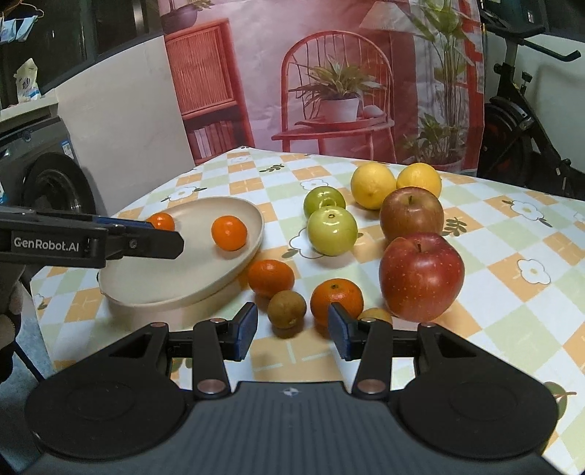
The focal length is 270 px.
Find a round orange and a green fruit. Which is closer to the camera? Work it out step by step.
Round orange: at (342, 291), depth ≈ 18.3 cm
Green fruit: at (332, 228), depth ≈ 24.1 cm
Depths: 18.3 < 24.1
Answer: round orange
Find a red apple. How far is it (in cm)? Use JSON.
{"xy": [421, 268], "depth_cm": 15.3}
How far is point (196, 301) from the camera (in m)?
0.221
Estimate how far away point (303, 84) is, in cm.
79.6
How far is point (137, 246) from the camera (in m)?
0.143
